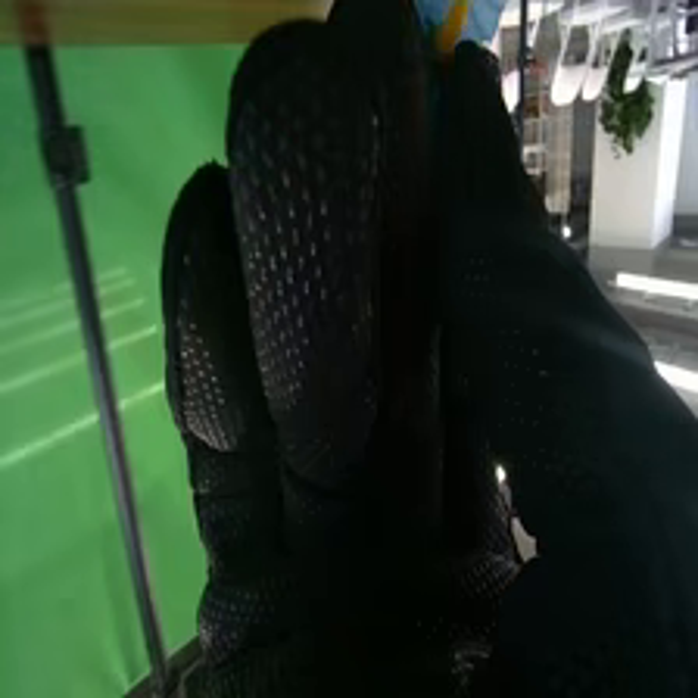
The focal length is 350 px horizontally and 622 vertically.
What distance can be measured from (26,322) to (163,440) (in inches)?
15.98

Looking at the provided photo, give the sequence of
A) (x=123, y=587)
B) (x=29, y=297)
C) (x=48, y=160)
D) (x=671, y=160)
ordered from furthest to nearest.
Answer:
(x=671, y=160) → (x=123, y=587) → (x=29, y=297) → (x=48, y=160)

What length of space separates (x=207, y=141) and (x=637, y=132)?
209.39 inches

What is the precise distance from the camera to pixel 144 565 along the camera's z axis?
1.409ft

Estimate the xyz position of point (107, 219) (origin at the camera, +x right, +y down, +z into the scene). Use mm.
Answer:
(-720, -210, 1026)

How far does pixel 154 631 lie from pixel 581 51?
3.427m

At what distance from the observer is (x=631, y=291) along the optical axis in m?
4.609

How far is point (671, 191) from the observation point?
457.7cm

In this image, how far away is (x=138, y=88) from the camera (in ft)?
3.338

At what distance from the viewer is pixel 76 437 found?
106.0 cm

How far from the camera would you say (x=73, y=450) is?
1060 millimetres

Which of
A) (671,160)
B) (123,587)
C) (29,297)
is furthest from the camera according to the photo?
(671,160)

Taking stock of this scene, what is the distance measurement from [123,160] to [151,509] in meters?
0.644

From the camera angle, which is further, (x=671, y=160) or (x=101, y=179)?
(x=671, y=160)

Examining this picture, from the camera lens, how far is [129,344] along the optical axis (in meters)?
1.096

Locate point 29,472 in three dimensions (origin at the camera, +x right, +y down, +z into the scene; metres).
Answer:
(-0.932, 0.203, 1.008)

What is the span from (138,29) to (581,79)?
340.8 cm

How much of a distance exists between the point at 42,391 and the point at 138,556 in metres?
0.862

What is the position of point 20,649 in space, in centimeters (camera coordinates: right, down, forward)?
(-99.2, 50.9, 104.8)

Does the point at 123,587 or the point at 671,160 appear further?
the point at 671,160

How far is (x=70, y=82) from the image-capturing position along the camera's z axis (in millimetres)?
948

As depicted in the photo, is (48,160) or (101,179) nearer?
(48,160)

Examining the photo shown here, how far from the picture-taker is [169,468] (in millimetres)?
1208
